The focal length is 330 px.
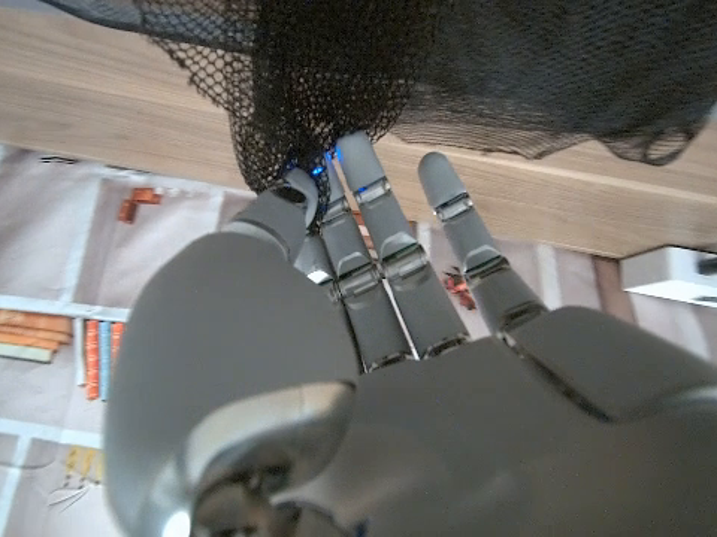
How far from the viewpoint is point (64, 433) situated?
16.02 inches

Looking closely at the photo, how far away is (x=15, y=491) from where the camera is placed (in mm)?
388

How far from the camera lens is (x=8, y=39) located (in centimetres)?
28.0

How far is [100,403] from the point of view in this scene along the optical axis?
41.9cm

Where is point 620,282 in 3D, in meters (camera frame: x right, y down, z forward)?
(0.383, 0.020, 0.539)

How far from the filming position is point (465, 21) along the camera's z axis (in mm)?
227

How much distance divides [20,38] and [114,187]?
23.4 cm

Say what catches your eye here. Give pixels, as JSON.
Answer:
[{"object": "mesh", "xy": [478, 60]}]

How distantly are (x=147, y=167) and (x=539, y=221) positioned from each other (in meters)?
0.567

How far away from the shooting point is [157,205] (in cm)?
48.4

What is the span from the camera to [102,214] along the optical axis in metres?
0.475

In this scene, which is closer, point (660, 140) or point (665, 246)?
point (660, 140)

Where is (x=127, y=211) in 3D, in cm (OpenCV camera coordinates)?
(-35.8, -8.2, 47.9)

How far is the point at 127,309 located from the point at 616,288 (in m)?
0.717

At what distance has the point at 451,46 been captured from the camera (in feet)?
0.801

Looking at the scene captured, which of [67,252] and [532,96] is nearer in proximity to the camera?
[532,96]

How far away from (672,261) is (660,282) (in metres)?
0.028

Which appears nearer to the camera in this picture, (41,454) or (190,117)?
(190,117)
